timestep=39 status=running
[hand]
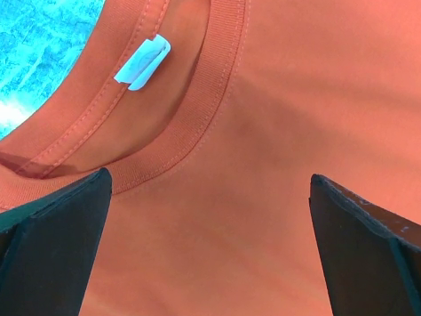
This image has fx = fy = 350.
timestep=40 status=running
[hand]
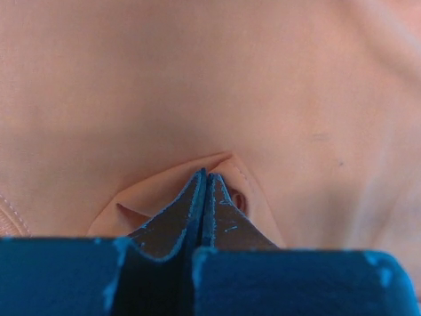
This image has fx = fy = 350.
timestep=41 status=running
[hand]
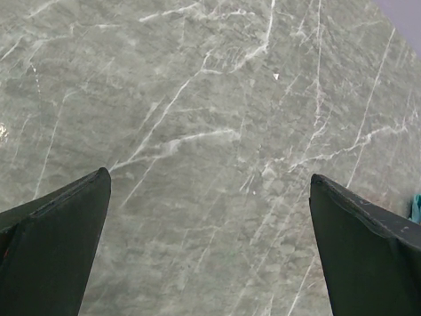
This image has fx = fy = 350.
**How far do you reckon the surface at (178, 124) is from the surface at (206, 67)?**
approx. 0.077 meters

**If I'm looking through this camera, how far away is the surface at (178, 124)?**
approx. 0.364 meters

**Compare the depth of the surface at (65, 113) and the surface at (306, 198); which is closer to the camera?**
the surface at (65, 113)

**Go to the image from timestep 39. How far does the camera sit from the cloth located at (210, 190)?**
approx. 0.221 meters

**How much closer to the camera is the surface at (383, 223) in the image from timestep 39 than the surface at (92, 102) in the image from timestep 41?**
0.223 meters

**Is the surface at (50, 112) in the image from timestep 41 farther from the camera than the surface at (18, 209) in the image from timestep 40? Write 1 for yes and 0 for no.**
1

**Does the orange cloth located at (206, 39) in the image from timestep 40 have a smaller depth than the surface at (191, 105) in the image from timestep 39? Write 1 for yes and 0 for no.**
1

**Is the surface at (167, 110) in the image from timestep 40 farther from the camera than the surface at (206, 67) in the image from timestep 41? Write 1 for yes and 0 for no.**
0

